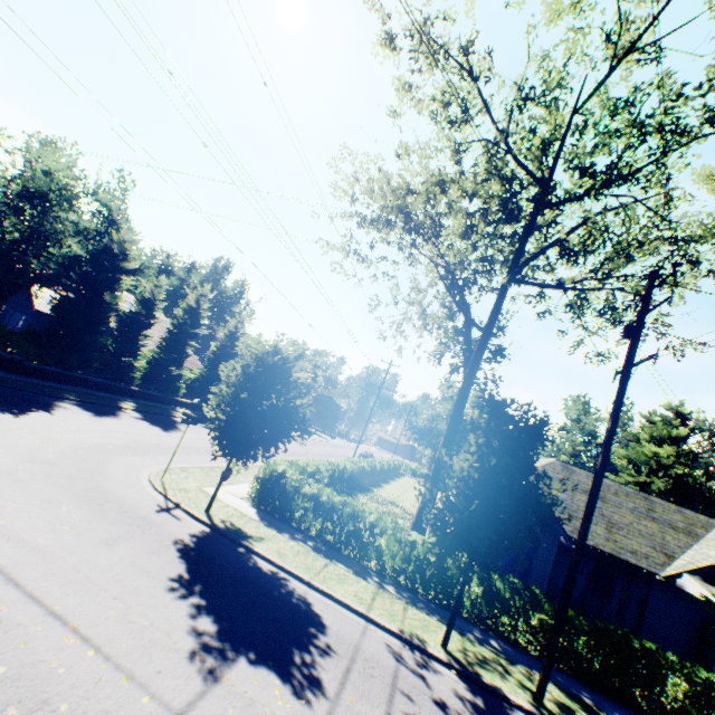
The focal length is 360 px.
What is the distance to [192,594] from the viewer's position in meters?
7.50

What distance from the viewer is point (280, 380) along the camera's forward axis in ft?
40.1

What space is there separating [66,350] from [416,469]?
57.5m

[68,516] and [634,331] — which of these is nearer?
[68,516]

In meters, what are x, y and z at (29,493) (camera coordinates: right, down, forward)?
(-7.99, 3.31, 8.71)

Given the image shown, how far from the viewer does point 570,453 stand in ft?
197

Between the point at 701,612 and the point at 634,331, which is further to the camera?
the point at 701,612

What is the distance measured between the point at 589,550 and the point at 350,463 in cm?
1545

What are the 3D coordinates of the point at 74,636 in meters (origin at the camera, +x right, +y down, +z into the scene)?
(-4.29, 4.22, 5.41)

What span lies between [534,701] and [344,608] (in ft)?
16.4

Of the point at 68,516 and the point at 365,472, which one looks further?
the point at 365,472

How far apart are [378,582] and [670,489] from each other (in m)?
54.6

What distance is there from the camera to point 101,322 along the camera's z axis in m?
23.1

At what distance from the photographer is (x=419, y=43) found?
1262 centimetres

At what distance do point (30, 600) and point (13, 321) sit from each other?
125 ft

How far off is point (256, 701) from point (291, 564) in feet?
16.2

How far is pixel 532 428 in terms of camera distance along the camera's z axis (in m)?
9.55

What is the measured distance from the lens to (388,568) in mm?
13672

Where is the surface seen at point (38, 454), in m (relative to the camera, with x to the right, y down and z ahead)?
(-9.84, 2.98, 11.03)

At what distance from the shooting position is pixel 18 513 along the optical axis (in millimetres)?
7777

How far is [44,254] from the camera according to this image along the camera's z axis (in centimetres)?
2470

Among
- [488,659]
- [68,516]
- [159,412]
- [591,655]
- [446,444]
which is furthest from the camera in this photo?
[159,412]

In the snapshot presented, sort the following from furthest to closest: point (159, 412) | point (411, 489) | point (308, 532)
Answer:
1. point (411, 489)
2. point (159, 412)
3. point (308, 532)
